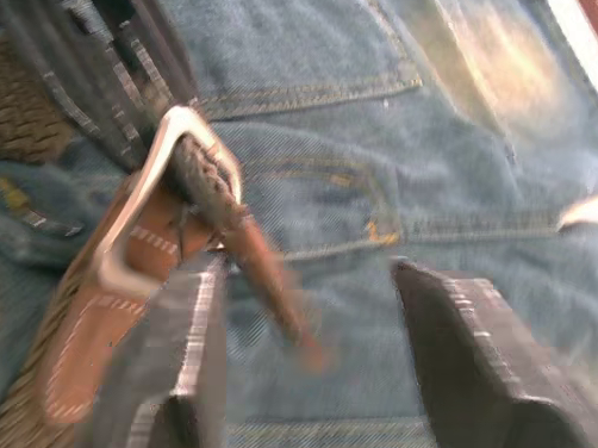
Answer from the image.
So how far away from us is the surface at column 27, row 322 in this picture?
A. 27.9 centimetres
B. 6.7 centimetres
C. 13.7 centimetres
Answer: C.
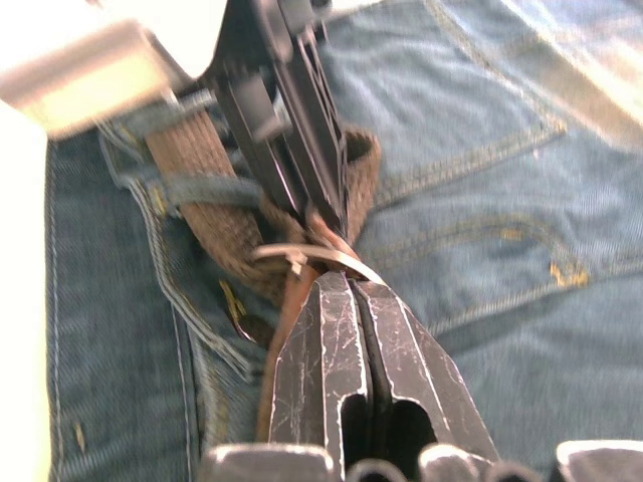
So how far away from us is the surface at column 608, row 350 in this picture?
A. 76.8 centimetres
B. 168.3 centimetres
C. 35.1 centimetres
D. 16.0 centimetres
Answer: D.
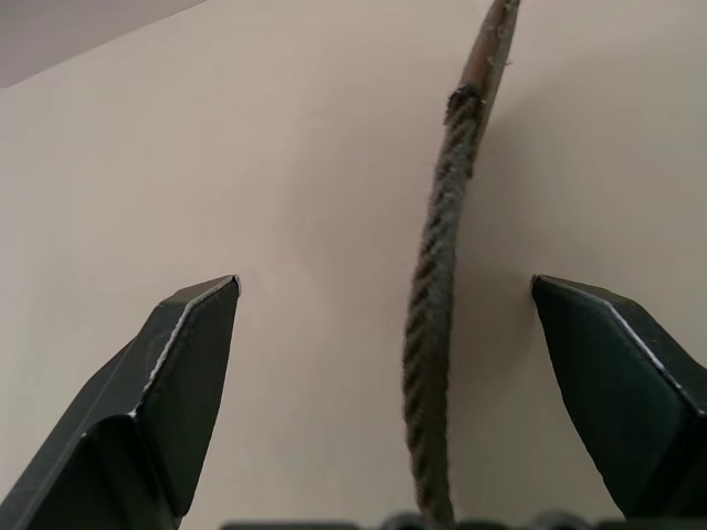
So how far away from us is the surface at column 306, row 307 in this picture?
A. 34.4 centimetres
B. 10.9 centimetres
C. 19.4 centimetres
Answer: B.
